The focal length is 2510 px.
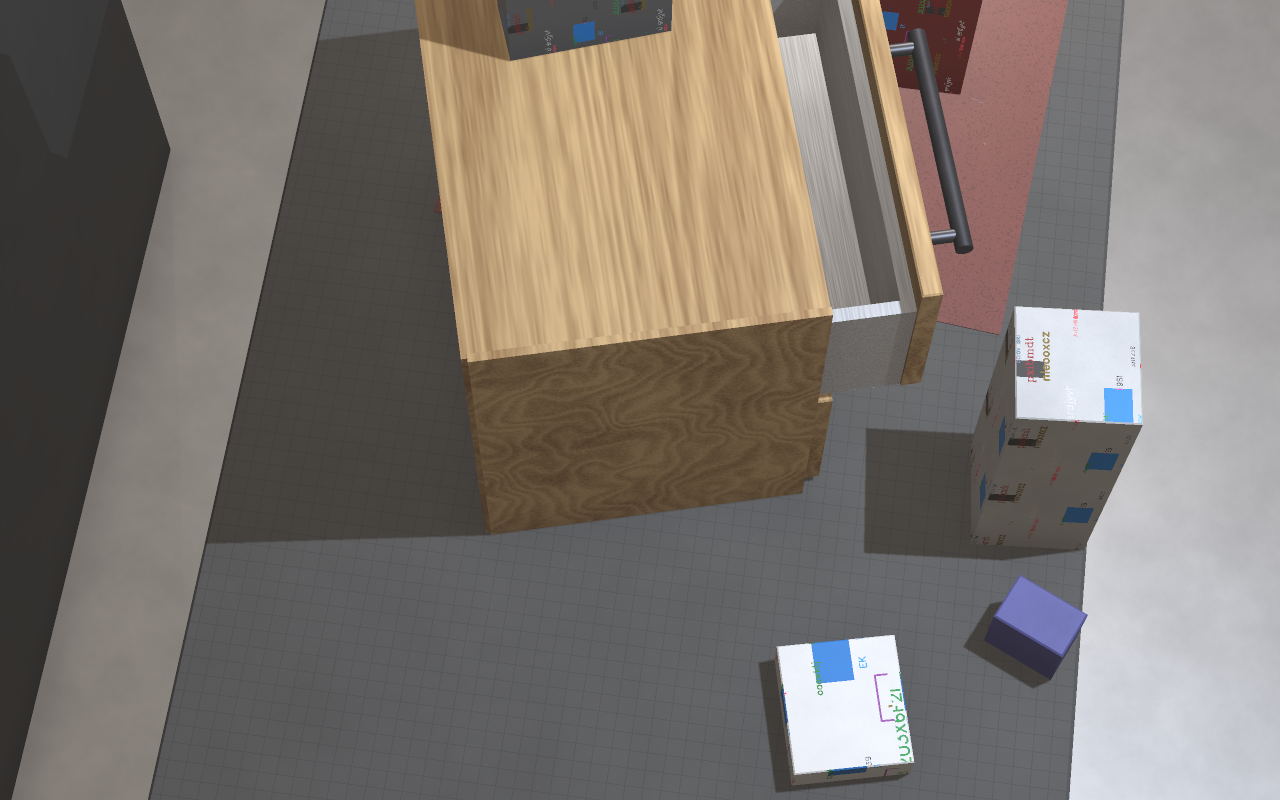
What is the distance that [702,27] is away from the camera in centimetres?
144.0

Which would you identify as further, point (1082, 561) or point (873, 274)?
point (1082, 561)

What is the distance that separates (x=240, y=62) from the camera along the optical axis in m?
2.534

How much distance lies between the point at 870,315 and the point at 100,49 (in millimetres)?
1037

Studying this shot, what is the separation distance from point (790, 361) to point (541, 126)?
0.633 ft

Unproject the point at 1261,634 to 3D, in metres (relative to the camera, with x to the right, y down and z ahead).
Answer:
(0.568, 0.214, 2.293)

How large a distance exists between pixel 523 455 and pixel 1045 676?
1.168ft

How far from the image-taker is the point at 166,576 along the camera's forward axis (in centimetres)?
231.0

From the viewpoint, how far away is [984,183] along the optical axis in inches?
66.76

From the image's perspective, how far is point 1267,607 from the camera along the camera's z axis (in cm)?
230.4

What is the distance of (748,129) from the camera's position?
1.413 meters

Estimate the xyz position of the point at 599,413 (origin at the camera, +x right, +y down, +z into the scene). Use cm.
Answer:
(-2.3, 0.8, 144.1)

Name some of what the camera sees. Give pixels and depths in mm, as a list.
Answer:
- box (1055, 426): 1415 mm

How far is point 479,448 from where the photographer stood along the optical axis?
4.818ft

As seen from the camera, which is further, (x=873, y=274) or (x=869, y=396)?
(x=869, y=396)

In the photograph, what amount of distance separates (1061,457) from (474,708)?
1.282ft

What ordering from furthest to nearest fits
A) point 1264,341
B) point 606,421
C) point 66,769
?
1. point 1264,341
2. point 66,769
3. point 606,421

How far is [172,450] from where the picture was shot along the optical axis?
2361 millimetres
